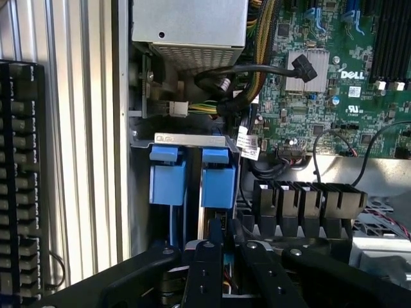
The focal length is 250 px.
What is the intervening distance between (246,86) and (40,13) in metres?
0.264

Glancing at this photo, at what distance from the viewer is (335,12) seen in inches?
10.70

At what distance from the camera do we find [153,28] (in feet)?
0.453

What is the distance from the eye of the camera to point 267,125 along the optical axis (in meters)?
0.294

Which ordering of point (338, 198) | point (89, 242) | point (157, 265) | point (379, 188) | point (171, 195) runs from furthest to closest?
point (89, 242), point (379, 188), point (338, 198), point (171, 195), point (157, 265)

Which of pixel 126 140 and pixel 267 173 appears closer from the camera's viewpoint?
pixel 126 140

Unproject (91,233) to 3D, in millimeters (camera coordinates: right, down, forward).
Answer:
(-162, 109, 355)

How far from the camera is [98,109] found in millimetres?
317

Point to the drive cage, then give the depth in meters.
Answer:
(192, 139), 0.160 meters

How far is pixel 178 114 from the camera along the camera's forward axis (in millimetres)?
216

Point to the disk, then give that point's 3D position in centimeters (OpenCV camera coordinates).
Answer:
(218, 178), at (0.9, 1.4, 16.5)

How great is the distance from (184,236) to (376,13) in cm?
30.8

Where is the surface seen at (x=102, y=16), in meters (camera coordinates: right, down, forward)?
(-0.121, -0.165, 0.294)

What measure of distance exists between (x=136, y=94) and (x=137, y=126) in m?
0.020

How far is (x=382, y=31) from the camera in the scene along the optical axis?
0.272 m

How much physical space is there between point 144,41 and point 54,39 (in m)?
0.228

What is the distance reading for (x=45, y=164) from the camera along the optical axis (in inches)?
12.65

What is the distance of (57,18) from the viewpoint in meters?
0.294

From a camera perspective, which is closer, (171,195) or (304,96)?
(171,195)
